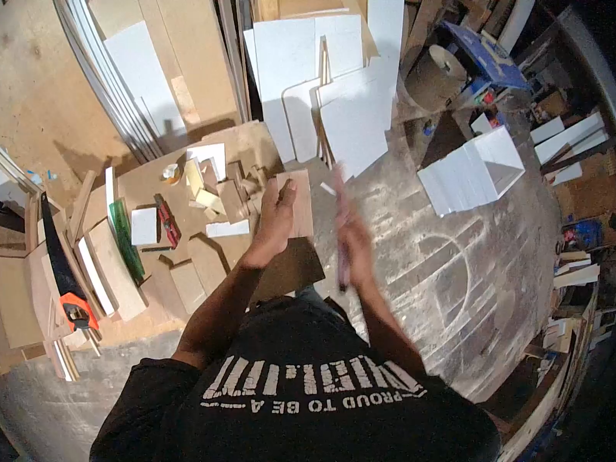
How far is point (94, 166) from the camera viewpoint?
883 mm

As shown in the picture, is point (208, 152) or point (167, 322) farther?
point (208, 152)

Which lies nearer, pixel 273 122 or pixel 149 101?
pixel 149 101

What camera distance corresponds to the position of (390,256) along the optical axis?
155.6 cm

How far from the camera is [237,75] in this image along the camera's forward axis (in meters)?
1.04

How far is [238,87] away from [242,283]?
1181 mm

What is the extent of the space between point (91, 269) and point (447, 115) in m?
2.67

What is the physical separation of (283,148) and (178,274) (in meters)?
1.08

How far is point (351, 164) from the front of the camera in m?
1.51

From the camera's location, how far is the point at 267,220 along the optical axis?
0.39m

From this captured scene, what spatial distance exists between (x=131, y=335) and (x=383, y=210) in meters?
1.58

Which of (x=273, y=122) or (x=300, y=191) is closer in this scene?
(x=300, y=191)

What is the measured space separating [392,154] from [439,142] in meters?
0.62

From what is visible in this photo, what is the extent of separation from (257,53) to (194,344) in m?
1.15

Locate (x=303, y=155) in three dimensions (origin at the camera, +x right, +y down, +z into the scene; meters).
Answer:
(-0.022, -0.492, 1.494)

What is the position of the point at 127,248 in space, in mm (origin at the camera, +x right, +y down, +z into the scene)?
(-541, 58, 560)

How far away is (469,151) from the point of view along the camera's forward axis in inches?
44.29

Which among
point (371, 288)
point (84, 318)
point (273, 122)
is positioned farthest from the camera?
point (273, 122)

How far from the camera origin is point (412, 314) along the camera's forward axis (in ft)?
5.16

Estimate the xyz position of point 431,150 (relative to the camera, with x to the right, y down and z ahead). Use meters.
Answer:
(1.116, -0.696, 1.818)

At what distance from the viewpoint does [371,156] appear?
1.54m

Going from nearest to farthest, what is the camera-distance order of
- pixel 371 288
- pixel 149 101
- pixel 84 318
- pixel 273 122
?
pixel 371 288, pixel 84 318, pixel 149 101, pixel 273 122

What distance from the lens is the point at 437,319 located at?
5.182ft
